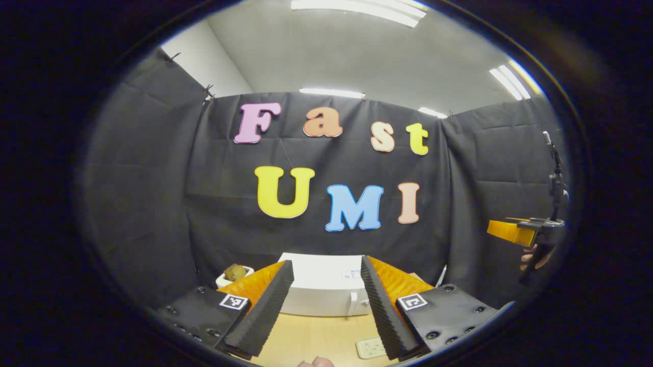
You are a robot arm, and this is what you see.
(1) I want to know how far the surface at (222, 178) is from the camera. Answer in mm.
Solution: roughly 869 millimeters
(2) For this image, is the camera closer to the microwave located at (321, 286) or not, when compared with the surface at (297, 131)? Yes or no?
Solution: yes
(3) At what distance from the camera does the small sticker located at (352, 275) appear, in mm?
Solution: roughly 591 millimeters
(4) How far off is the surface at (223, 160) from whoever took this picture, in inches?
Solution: roughly 34.7 inches
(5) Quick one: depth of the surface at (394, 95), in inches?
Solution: roughly 92.9 inches
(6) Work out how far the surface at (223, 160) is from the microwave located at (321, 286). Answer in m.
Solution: roughly 0.966 meters
